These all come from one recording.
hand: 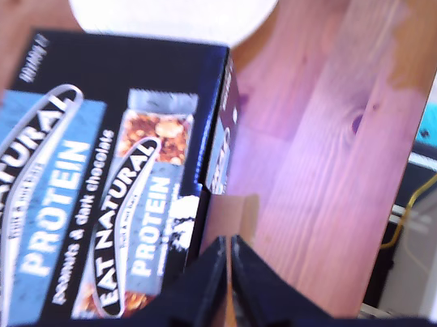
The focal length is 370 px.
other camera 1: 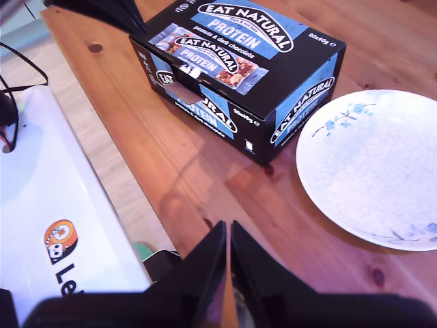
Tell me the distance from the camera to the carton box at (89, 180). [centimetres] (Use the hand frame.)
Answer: 21.0 centimeters
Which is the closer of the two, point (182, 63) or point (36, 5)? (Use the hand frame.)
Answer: Point (182, 63)
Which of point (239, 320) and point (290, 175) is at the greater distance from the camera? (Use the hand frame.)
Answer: Point (290, 175)
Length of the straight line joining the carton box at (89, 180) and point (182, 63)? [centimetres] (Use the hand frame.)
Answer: 9.0 centimeters
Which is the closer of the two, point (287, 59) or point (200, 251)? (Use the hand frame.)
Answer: Point (200, 251)
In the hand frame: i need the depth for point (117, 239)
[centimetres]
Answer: 19.8 centimeters
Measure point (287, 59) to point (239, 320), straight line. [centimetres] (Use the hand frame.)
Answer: 26.0 centimeters
